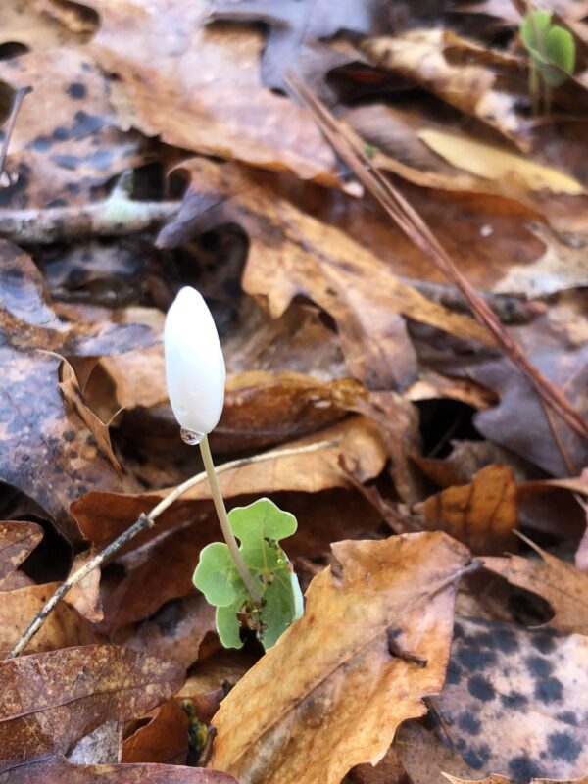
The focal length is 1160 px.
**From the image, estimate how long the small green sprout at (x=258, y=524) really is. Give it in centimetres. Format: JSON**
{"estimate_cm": 8}

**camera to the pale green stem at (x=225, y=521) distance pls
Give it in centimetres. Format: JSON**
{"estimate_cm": 25}

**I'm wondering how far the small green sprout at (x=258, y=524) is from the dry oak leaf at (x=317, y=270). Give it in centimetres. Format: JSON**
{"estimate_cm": 12}

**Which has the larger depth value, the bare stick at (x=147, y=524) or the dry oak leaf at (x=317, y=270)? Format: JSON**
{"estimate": "dry oak leaf"}

